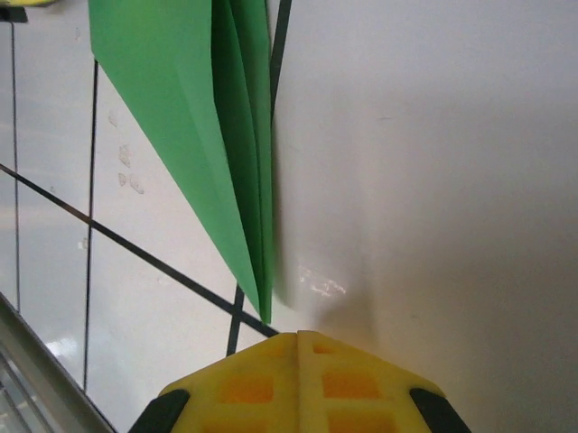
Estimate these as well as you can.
estimated depth of point (x=67, y=291)	195 millimetres.
point (x=86, y=178) range from camera	167 millimetres.
point (x=243, y=246) range from camera	101 millimetres.
point (x=135, y=276)/point (x=387, y=165) farther from lens	Point (x=135, y=276).
lens-to-point (x=361, y=112) distance	82 millimetres.
point (x=173, y=89) z-depth	118 millimetres.
